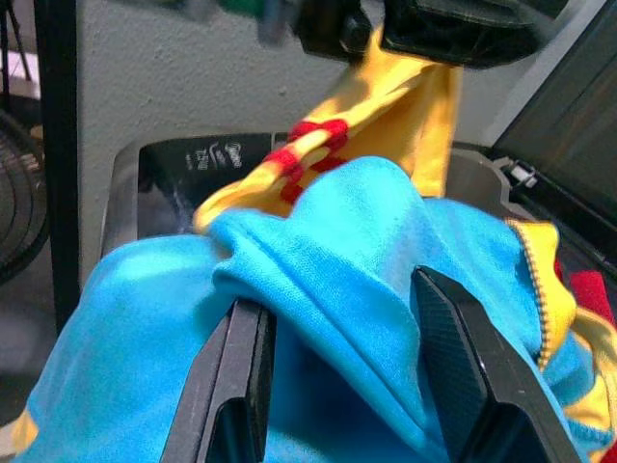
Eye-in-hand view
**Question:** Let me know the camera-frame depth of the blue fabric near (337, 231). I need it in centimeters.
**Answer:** 10.3 centimeters

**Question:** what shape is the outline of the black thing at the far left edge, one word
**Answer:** Round

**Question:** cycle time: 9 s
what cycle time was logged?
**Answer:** 9 s

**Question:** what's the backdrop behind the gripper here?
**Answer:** There's a plain grey textured wall behind it, with a dark bin-like container in front of the wall.

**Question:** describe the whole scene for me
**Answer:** Dark gripper fingers are up against a bunched, bright blue piece of fabric with yellow edging. Behind it, a yellow piece with red markings hangs below a blurry black mechanism. A dark container and a grey wall are in the background, with part of a round black object at the left.

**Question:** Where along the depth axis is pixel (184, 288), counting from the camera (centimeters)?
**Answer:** 12.4 centimeters

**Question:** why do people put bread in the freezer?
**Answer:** Freezing slows staling and mould, so the bread keeps for longer.

